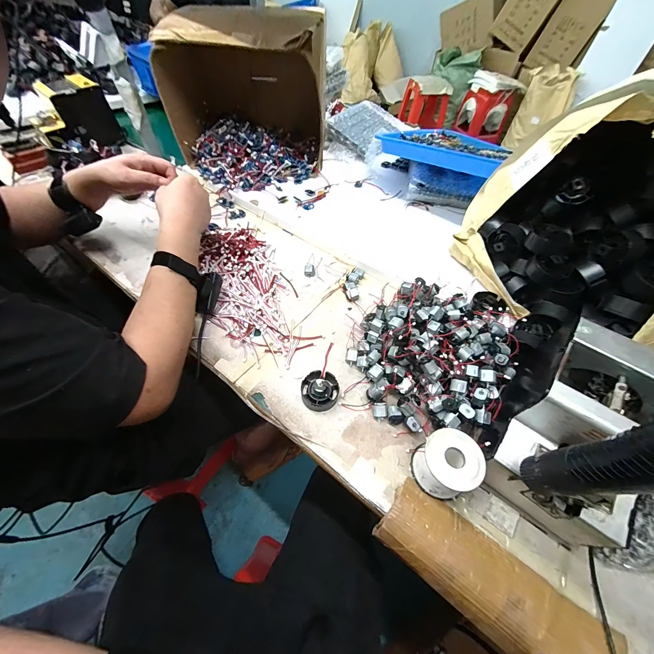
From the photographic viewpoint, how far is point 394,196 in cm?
70.9

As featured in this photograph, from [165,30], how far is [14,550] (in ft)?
4.691

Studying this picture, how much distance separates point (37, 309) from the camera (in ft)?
0.941

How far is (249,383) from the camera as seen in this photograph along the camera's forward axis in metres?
0.432

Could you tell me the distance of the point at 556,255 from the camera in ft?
1.374

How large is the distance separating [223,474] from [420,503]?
0.857 meters

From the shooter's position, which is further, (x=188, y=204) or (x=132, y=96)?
(x=132, y=96)

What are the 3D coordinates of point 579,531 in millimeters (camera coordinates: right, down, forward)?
(252, 204, 290)

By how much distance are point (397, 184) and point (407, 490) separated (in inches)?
27.20

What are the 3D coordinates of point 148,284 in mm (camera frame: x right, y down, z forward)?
(-251, -61, 408)

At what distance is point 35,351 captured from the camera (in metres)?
0.281

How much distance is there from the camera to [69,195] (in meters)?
0.525

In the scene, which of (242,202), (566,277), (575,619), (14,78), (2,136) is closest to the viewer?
(575,619)

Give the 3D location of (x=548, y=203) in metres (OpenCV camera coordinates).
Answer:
(0.358, -0.200, 0.468)

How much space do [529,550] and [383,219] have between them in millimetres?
620

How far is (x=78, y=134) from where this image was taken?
2.586 feet

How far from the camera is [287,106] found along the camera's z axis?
86.0cm

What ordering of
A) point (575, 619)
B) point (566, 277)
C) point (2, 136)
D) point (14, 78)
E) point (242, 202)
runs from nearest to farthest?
point (575, 619) < point (566, 277) < point (242, 202) < point (2, 136) < point (14, 78)

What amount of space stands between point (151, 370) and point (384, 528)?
33.9 cm

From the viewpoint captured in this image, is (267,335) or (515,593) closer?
(515,593)

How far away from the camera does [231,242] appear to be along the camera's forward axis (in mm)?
607

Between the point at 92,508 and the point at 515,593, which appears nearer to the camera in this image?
the point at 515,593

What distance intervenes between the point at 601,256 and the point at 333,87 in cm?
101.6
